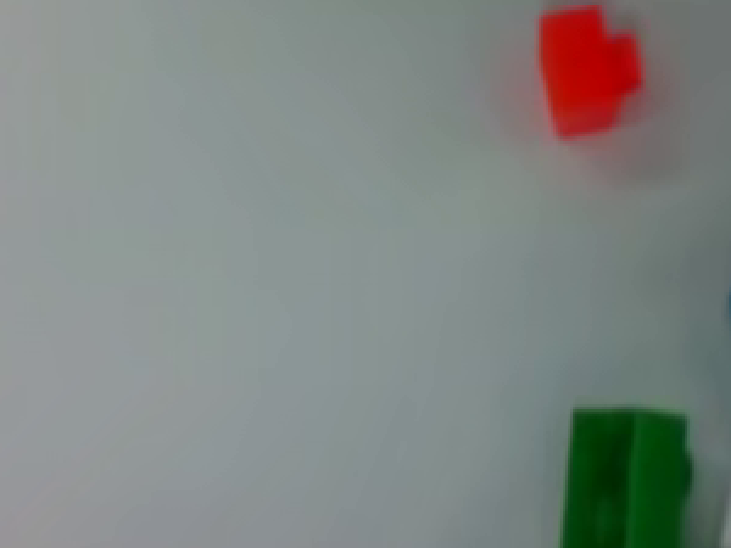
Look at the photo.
I need to know: is the spot at pixel (162, 444) over 48 centimeters from the camera? Reply YES or NO.
NO

Estimate the distance from the camera to the spot at pixel (400, 237). Report lengths in cm. Leave out the unit.
22.7

What's the camera depth reading for the spot at pixel (327, 427), in cm? Leave out the unit.
22.3

Please tell me the depth of the spot at pixel (359, 1) as seen from the camera. Report lengths in cm. Leave out the unit.
23.4

